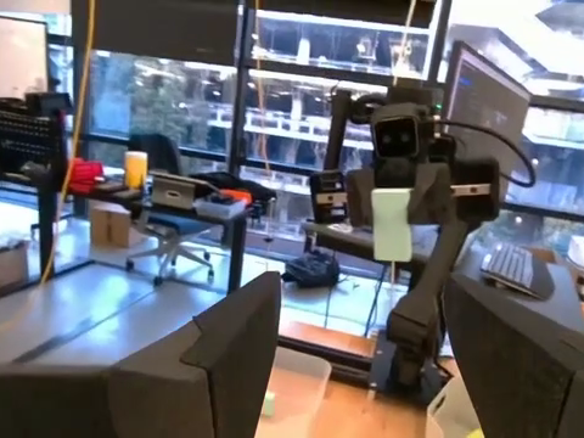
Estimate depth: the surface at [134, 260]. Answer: Relative to the camera, the surface at [134, 260] sits at a depth of 3.341 meters.
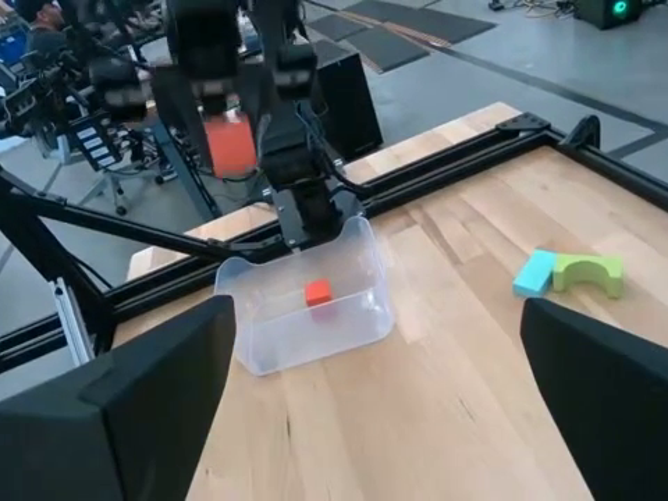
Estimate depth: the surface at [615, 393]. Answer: Relative to the camera, the surface at [615, 393] sits at a depth of 0.076 meters.
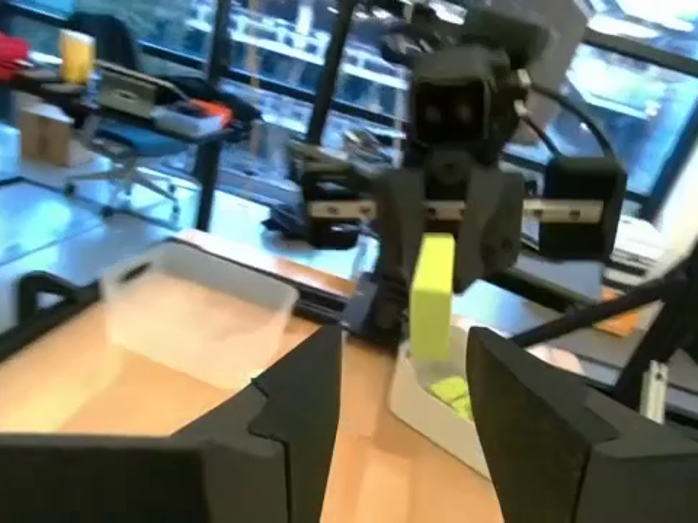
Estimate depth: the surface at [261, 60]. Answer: Relative to the camera, the surface at [261, 60] sits at a depth of 3.306 meters.
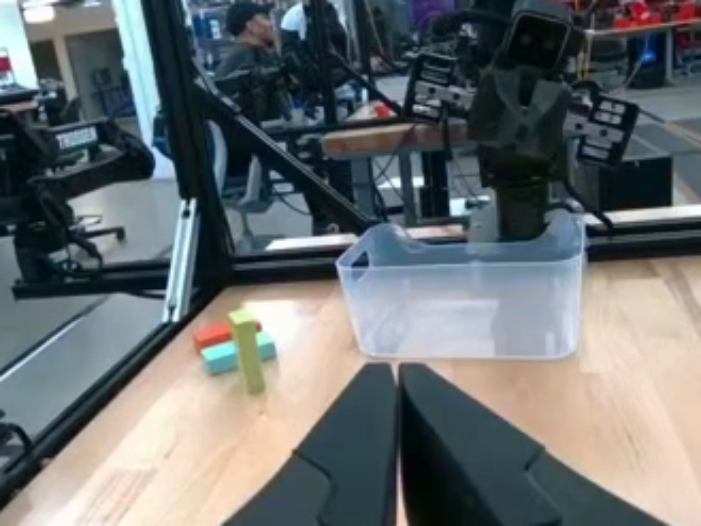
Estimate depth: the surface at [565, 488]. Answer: Relative to the camera, the surface at [565, 488] sits at a depth of 0.066 meters.
